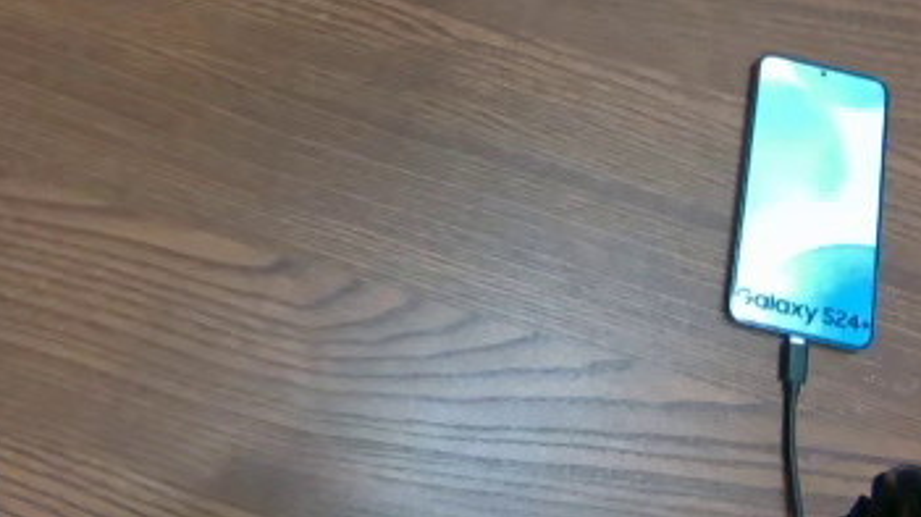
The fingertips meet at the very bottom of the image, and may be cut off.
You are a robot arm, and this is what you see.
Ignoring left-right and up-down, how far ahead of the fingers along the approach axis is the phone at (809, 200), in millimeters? approximately 343 mm
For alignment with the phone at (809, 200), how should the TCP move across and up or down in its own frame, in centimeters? 21.9 cm to the right / 12.2 cm down
